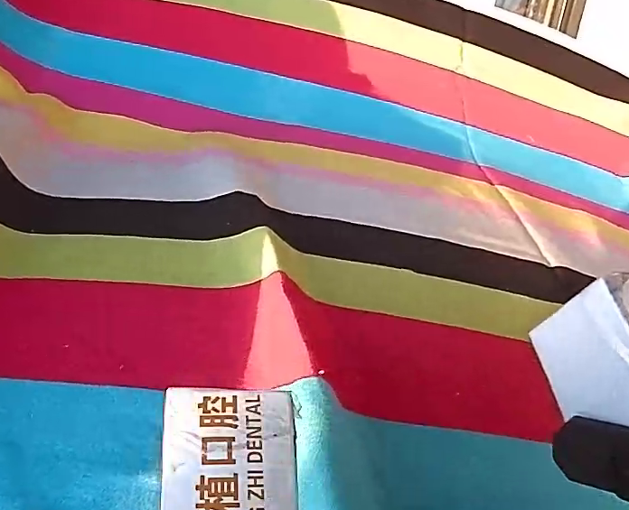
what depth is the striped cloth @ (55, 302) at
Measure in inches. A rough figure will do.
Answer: Roughly 9 inches.
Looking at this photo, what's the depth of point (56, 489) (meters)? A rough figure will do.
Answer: Roughly 0.15 meters.
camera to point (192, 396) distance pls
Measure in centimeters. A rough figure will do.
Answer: Roughly 13 centimeters.
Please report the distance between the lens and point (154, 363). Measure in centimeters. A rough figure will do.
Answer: Roughly 21 centimeters.
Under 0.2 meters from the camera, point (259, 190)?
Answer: No.
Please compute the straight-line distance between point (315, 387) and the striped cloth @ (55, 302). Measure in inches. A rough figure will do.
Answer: Roughly 5 inches.
